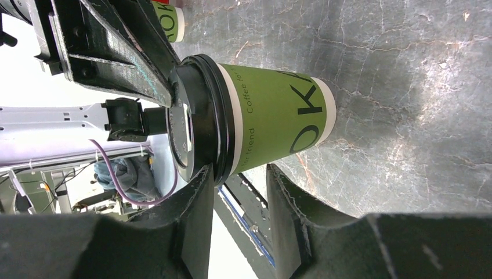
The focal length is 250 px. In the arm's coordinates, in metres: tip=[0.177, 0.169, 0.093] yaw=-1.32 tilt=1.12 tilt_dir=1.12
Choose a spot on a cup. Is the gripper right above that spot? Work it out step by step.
Cup: at (273, 116)
Spot straight below the gripper: (242, 168)
Error right in the image ≈ -0.002 m
Error up in the image ≈ 0.028 m
Image right, in the arm's axes = (cos(yaw), sin(yaw)) = (cos(-1.32), sin(-1.32)) = (0.248, -0.969)
Image up, in the arm's axes = (-sin(yaw), cos(yaw)) = (0.969, 0.248)
Move = error right × image right + error up × image up = -0.002 × (0.248, -0.969) + 0.028 × (0.969, 0.248) = (0.027, 0.009) m
Target = tip + move = (0.177, 0.169) + (0.027, 0.009) = (0.204, 0.178) m
Distance to move = √(0.027² + 0.009²) = 0.028 m
Lined up (within 0.02 m)? 0.028 ≥ 0.02, so no
